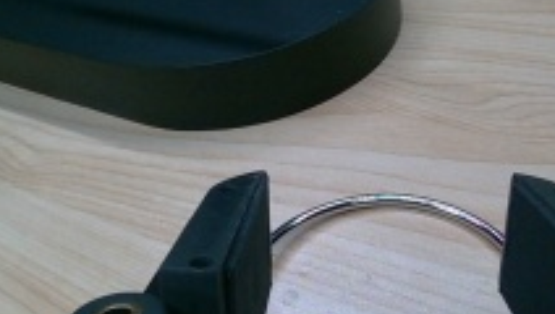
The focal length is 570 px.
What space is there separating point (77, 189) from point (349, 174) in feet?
0.33

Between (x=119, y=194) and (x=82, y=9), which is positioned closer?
(x=119, y=194)

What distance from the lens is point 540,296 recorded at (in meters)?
0.08

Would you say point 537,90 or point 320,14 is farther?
point 320,14

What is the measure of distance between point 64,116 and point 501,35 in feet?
0.63

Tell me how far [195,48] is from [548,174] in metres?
0.17

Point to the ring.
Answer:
(391, 202)

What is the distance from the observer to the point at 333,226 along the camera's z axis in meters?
0.18

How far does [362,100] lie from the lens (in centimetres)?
22.6

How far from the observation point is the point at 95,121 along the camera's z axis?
0.819 feet

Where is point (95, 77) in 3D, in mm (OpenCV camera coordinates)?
(-70, -31, 235)

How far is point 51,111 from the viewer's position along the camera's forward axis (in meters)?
0.26

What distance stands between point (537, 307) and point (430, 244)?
82 mm

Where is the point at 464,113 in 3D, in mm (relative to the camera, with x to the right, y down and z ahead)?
(71, -16, 209)

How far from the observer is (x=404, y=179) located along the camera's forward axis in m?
0.19

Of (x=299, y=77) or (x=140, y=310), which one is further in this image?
(x=299, y=77)

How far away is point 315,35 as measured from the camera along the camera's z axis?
211 millimetres

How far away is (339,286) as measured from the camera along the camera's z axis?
0.532 ft
